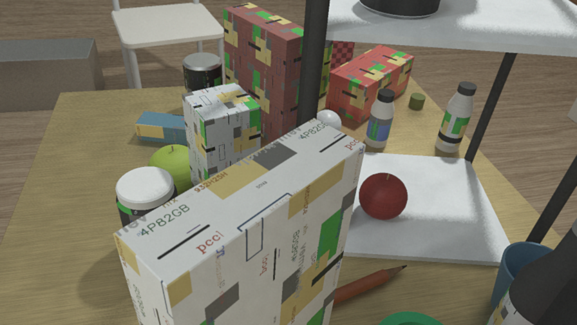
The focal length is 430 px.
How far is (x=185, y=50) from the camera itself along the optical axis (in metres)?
2.776

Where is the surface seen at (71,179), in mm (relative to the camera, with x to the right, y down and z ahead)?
(-350, 28, 686)

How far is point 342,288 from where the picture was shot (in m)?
0.533

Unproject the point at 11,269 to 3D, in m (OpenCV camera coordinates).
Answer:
(-0.356, 0.137, 0.547)

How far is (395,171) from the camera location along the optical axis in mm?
737

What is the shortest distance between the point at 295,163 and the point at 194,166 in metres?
0.313

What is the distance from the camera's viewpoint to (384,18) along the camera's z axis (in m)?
0.435

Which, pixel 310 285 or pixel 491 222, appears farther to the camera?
pixel 491 222

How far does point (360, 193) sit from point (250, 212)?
0.384 metres

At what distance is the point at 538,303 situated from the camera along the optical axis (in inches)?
15.12

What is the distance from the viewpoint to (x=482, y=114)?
2.351 ft

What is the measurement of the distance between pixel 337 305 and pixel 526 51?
0.352 m

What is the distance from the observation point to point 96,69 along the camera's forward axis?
218.9 cm

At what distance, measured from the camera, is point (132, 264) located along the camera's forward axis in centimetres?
24.7

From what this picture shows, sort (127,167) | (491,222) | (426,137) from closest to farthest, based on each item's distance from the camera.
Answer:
(491,222), (127,167), (426,137)

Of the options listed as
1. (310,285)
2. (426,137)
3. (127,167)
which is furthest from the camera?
(426,137)

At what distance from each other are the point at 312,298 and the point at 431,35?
0.899ft

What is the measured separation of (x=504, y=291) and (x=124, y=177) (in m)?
0.479

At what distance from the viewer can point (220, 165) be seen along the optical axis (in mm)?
544

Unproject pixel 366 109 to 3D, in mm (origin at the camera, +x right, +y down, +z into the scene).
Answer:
(157, -107, 859)

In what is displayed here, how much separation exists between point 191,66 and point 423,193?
0.468 m

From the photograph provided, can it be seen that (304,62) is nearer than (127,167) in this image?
Yes

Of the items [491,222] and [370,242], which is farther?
[491,222]
